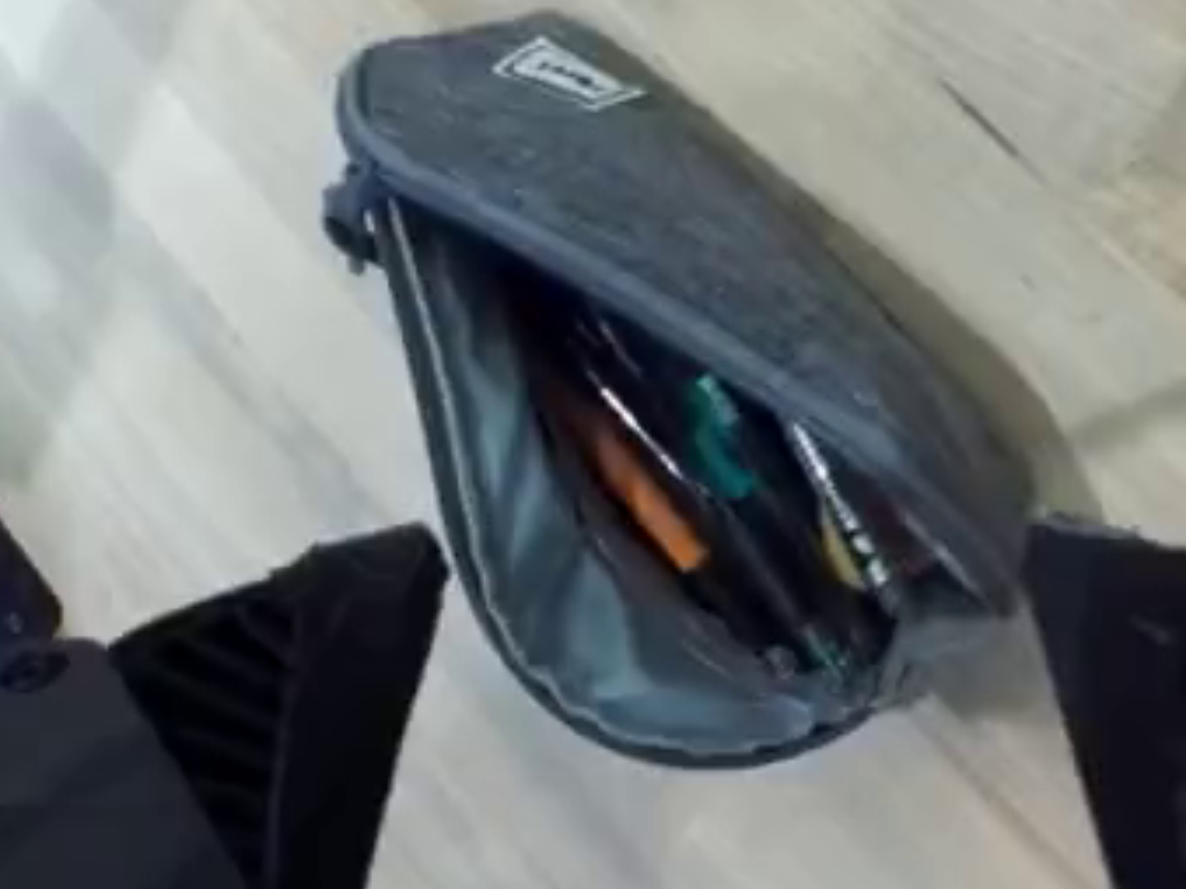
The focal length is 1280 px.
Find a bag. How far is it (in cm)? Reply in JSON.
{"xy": [544, 169], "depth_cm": 30.6}
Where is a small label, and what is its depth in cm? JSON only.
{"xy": [544, 64], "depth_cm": 34.8}
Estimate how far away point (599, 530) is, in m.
0.35
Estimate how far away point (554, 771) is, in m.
0.42
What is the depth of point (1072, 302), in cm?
33.6
